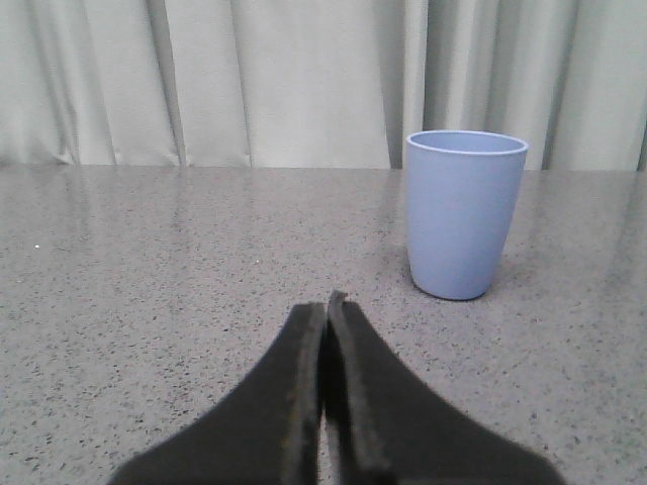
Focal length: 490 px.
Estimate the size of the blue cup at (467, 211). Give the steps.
Real span ≈ 12.1 cm
Edges: (467, 131), (467, 299)
Span in the image = 299 - 131 = 168 px
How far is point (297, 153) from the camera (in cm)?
68.4
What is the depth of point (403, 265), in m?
0.40
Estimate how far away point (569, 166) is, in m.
0.74
